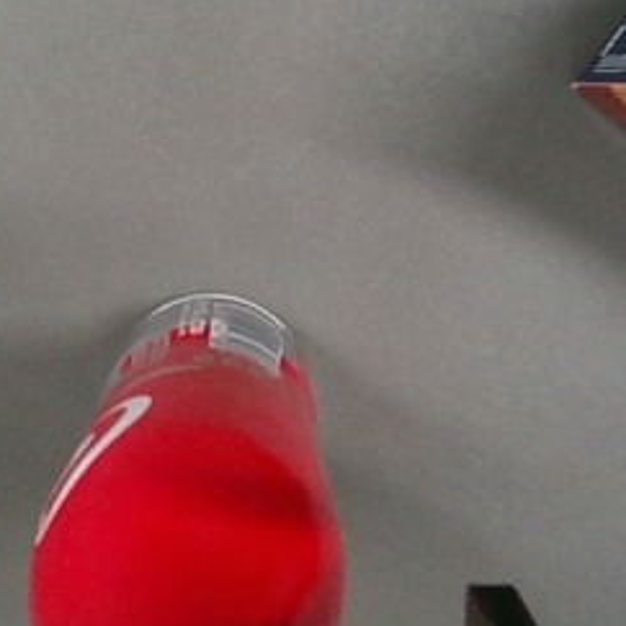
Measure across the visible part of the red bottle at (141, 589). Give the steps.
Physical size ~ 4.5 cm
Opposite edges: (33, 582), (339, 603)
Size in the image = sqrt((339 - 33)**2 + (603 - 582)**2) = 307 px
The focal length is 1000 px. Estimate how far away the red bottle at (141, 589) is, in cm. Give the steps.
Distance from the camera = focal length * physical size / size in the image = 1000 * 4.5 / 307 = 14.7 cm
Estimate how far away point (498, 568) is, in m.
0.282
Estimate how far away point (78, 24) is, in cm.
25.4
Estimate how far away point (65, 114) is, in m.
0.258
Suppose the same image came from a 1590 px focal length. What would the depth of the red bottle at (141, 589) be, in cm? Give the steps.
Distance from the camera = focal length * physical size / size in the image = 1590 * 4.5 / 307 = 23.3 cm
